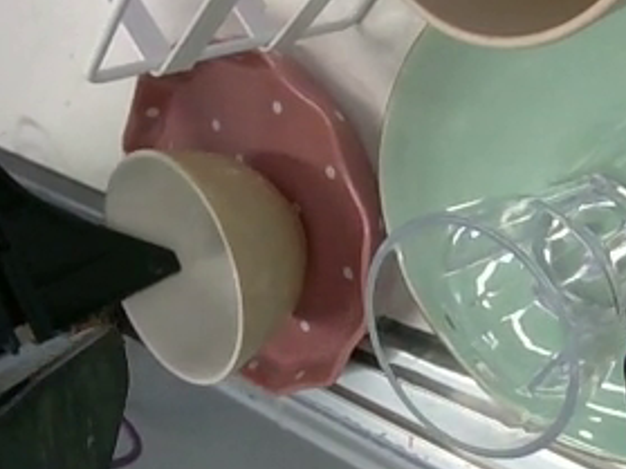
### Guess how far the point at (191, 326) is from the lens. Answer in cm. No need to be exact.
48 cm, roughly.

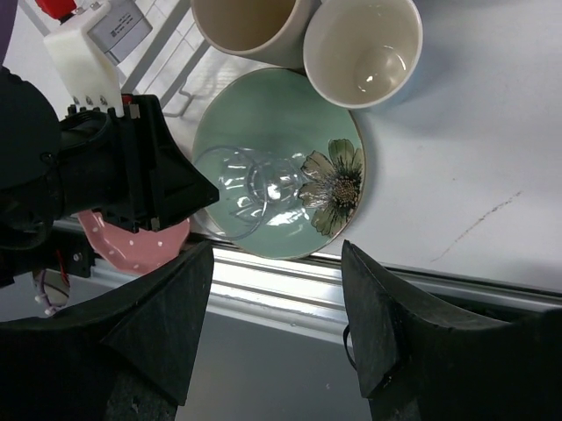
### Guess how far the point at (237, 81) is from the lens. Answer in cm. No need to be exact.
36 cm, roughly.

